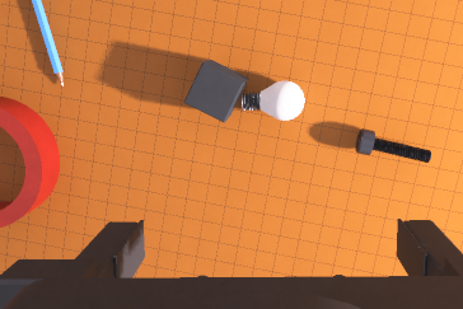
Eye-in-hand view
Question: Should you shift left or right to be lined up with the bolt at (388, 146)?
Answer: Right

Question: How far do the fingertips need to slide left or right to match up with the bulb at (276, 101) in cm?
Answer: Right by 0.4 centimetres

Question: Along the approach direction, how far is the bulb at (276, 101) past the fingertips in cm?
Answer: Around 13.7 centimetres

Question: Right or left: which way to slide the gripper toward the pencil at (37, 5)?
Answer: Left

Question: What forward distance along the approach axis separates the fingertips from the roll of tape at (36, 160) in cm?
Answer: Around 15.2 centimetres

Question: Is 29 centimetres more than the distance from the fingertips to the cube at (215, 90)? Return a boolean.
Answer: True

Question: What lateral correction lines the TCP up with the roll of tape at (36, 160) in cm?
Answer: Left by 17.7 centimetres

